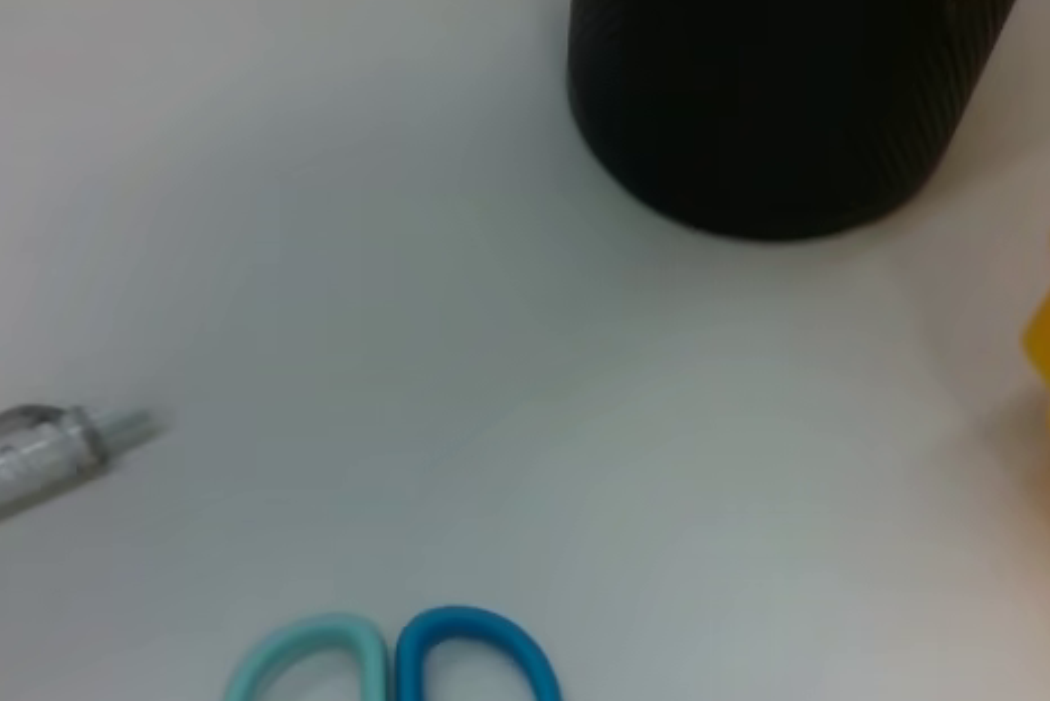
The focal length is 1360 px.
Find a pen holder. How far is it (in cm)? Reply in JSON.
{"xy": [778, 61], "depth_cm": 22.5}
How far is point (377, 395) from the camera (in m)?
0.25
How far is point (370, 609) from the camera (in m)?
0.23
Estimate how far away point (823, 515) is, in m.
0.24
